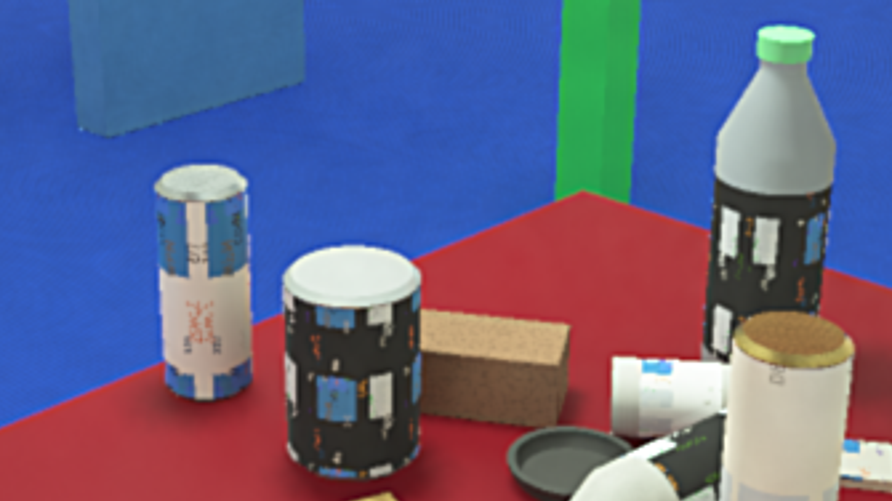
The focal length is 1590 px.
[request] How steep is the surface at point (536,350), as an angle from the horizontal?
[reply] 2°
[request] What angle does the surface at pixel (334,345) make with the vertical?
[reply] 0°
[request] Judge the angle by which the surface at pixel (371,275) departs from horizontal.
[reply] 0°
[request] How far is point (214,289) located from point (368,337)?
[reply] 127 millimetres
